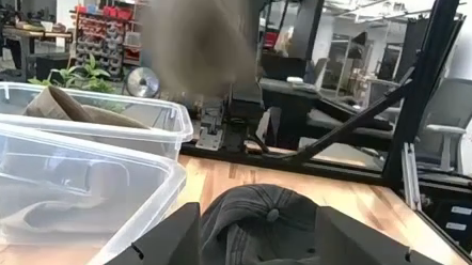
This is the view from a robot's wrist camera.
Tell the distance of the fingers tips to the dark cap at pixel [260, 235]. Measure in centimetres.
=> Roughly 27.8 cm
